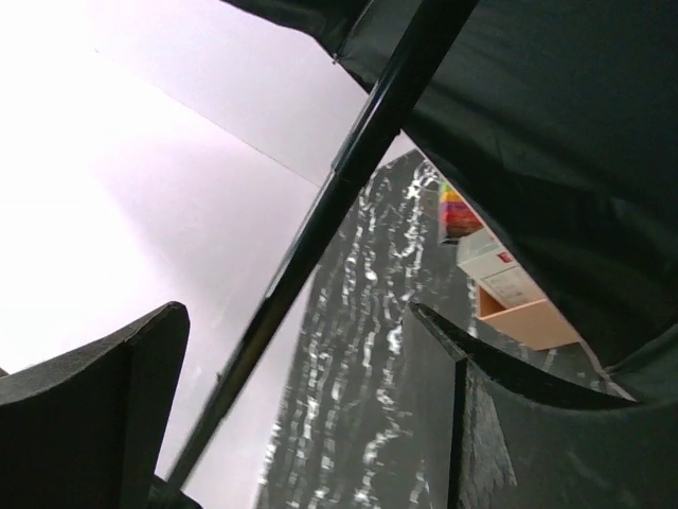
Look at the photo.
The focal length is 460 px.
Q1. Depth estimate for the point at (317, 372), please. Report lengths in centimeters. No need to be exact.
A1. The depth is 75 cm.

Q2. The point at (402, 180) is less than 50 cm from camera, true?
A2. nope

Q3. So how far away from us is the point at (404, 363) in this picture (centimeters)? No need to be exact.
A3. That's 60 cm.

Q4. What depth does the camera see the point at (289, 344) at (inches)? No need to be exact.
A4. Estimated at 34 in.

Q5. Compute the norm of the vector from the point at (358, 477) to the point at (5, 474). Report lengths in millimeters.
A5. It comes to 577 mm.

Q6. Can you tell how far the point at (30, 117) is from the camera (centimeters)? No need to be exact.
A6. The depth is 70 cm.

